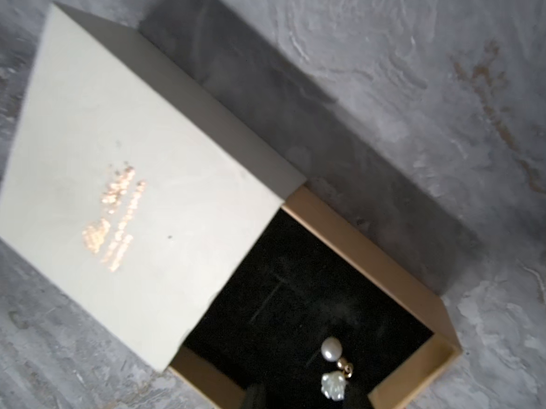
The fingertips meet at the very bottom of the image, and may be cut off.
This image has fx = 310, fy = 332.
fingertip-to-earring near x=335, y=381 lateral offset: Right by 0.4 in.
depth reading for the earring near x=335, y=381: 5.0 in.
